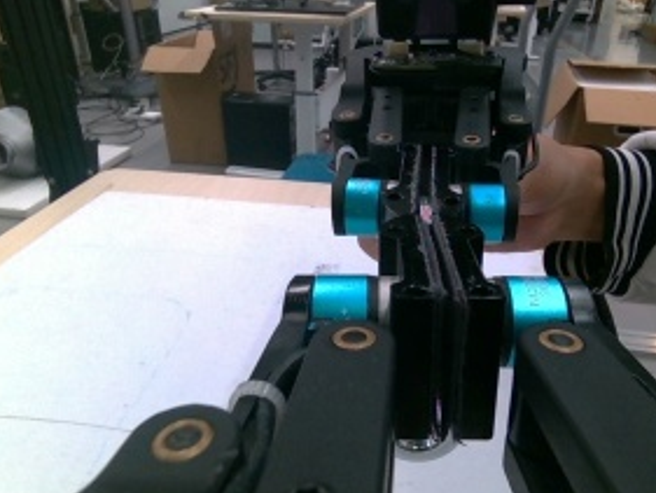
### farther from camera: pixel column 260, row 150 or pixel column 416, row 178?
pixel column 260, row 150

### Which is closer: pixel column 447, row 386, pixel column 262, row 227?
pixel column 447, row 386

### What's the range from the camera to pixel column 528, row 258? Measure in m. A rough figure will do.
0.49

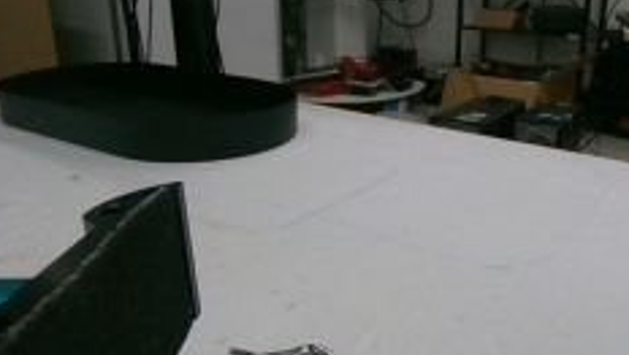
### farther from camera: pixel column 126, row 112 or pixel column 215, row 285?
pixel column 126, row 112

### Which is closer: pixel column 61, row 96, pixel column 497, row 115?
pixel column 61, row 96

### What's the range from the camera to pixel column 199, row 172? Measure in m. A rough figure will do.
0.42

